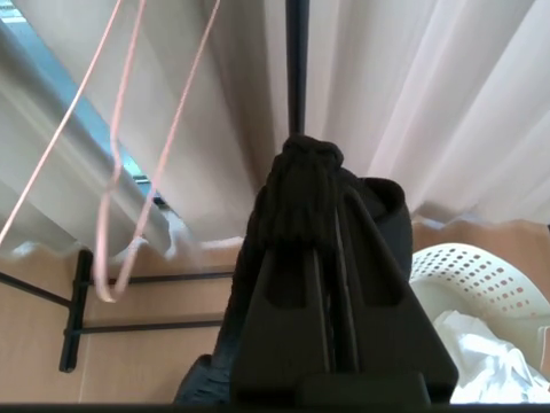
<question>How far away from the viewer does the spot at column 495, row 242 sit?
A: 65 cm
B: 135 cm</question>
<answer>B</answer>
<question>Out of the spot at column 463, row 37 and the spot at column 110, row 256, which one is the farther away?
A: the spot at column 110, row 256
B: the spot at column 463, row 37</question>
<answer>A</answer>
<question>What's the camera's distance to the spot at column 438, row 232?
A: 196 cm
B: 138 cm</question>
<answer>B</answer>
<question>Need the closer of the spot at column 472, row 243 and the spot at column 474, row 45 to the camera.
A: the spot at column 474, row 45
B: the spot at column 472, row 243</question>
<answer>A</answer>
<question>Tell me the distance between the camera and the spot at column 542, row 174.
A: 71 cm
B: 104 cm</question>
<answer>B</answer>
